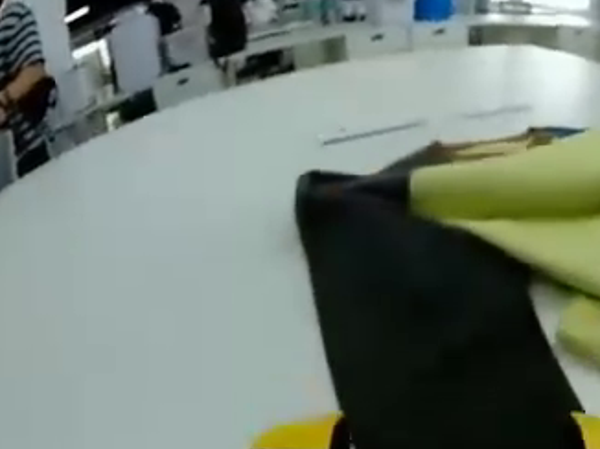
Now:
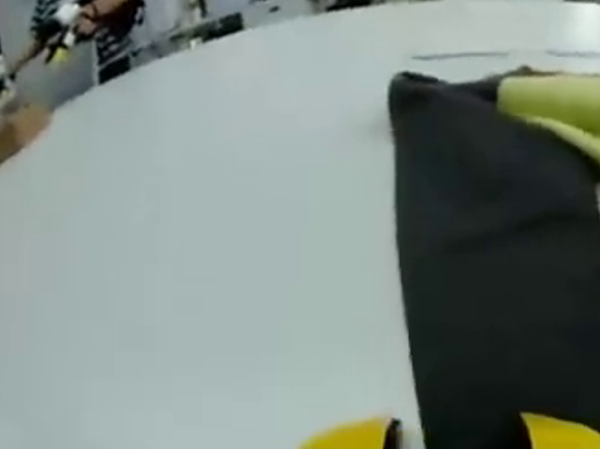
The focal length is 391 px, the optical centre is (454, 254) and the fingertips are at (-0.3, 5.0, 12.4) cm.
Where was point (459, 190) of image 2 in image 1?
[383, 323]
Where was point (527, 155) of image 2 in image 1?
[449, 267]
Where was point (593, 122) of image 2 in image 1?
[514, 209]
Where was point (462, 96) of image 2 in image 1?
[373, 201]
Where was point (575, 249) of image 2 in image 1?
[515, 378]
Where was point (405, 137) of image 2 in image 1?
[319, 260]
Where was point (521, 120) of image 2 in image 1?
[438, 224]
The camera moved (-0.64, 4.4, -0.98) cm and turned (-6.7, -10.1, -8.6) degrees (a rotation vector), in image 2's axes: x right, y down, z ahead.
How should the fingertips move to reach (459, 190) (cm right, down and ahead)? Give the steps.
In image 1: (383, 323)
Lens distortion: small
With the camera's turn undone = (383, 323) rotated by (6.7, 10.1, 8.6) degrees = (447, 270)
Disparity in y = 270 - 190 = 80 px
Pixels from centre = 270 - 254 = 16 px
Depth = (focal length × move down - pixels from centre × move ahead) / disparity = (391 × 4.4 - 16 × (-0.98)) / 80 = (1720.4 - (-15.68)) / 80 = 1736.08 / 80 = 21.7 cm
Right of the camera = (x - centre x) × depth / focal length = (459 - 454) × 21.7 / 391 = 0.3 cm
Down from the camera = (y - centre y) × depth / focal length = (190 - 254) × 21.7 / 391 = -3.6 cm
From the fingertips = (right, down, depth) - fingertips = (0.3, -3.6, 21.7) - (-0.3, 5.0, 12.4) = (0.6, -8.6, 9.3) cm
Would the fingertips close on that exact spot? no
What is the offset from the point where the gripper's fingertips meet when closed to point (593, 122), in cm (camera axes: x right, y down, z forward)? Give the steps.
In image 1: (514, 209)
Lens distortion: too large to triangulate
Estimated depth ≈ 26.5 cm
Right of the camera ≈ 10.3 cm
Down from the camera ≈ -9.8 cm
From the fingertips = (right, down, depth) - fingertips = (10.3, -9.8, 26.5) - (-0.3, 5.0, 12.4) = (10.6, -14.8, 14.1) cm
Would the fingertips close on that exact spot? no
